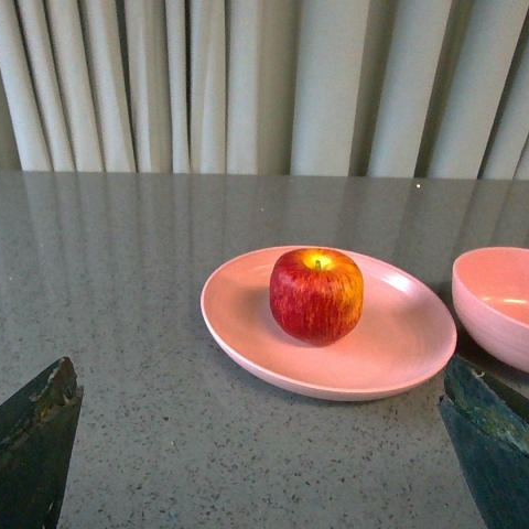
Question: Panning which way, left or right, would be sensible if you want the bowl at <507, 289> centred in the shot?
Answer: right

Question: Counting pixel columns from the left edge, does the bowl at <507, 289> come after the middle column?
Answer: yes

